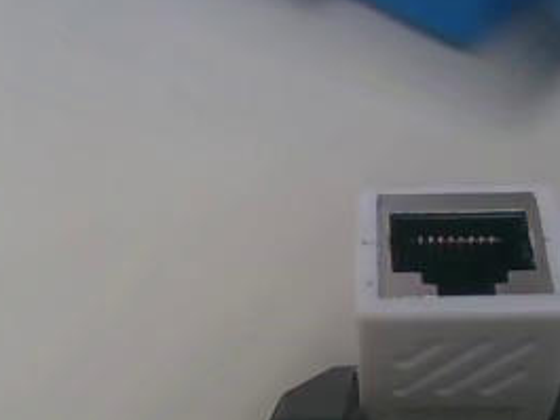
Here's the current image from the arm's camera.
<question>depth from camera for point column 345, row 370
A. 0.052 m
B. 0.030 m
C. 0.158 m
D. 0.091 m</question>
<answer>D. 0.091 m</answer>
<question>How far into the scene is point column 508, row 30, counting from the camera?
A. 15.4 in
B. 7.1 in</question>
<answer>B. 7.1 in</answer>
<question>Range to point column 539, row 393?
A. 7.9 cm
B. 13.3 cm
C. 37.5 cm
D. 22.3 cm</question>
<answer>A. 7.9 cm</answer>
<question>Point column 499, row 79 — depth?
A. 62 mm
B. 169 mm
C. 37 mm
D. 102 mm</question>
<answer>B. 169 mm</answer>
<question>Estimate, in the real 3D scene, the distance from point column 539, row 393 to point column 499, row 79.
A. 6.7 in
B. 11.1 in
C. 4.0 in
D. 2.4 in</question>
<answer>C. 4.0 in</answer>
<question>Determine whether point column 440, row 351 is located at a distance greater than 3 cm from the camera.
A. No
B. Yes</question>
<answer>B. Yes</answer>
